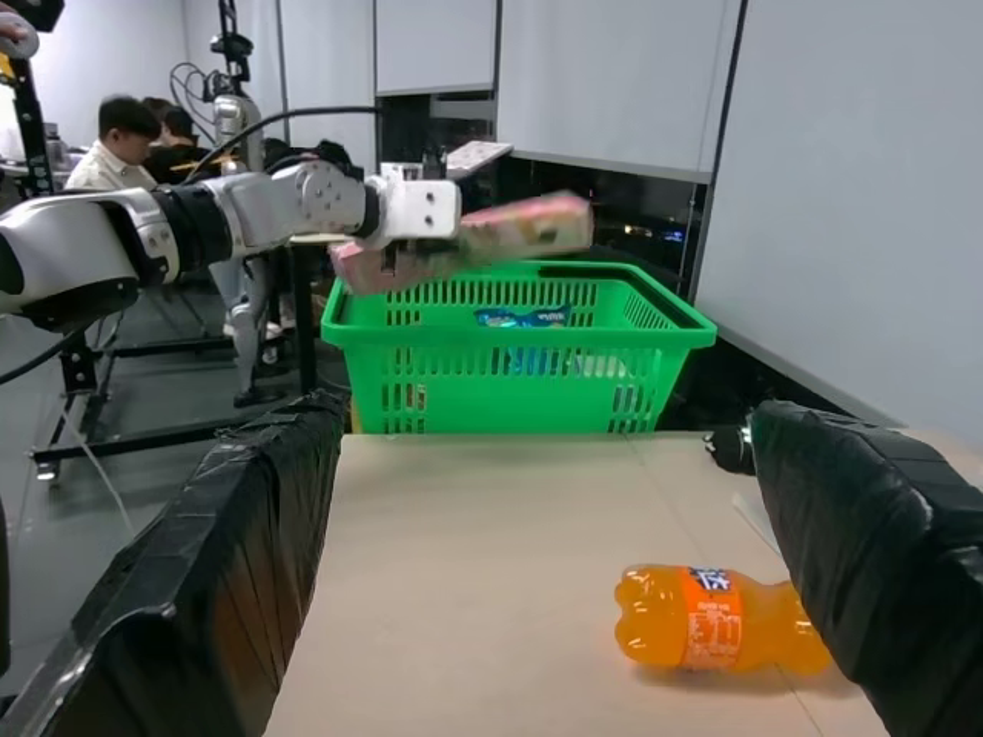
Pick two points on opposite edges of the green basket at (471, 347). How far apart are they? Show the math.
Real span ≈ 36.2 cm
Opposite edges: (341, 347), (699, 347)
Apparent span = 699 − 341 = 358 px
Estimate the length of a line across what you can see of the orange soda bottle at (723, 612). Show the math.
Real span ≈ 5.5 cm
Opposite edges: (721, 668), (726, 570)
Apparent span = √((726 − 721)² + (668 − 570)²) = 98 px
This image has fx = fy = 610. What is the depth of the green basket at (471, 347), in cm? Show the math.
Distance = focal length × real span ÷ apparent span = 610 × 36.2 ÷ 358 = 61.7 cm
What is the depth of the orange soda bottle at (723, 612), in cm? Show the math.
Distance = focal length × real span ÷ apparent span = 610 × 5.5 ÷ 98 = 34.2 cm
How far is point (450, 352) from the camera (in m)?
0.609
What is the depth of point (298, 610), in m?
0.077
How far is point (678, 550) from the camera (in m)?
0.473
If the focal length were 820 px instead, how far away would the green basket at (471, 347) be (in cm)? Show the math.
Distance = focal length × real span ÷ apparent span = 820 × 36.2 ÷ 358 = 82.9 cm
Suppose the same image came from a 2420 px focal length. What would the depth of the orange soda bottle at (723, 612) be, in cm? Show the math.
Distance = focal length × real span ÷ apparent span = 2420 × 5.5 ÷ 98 = 135.8 cm
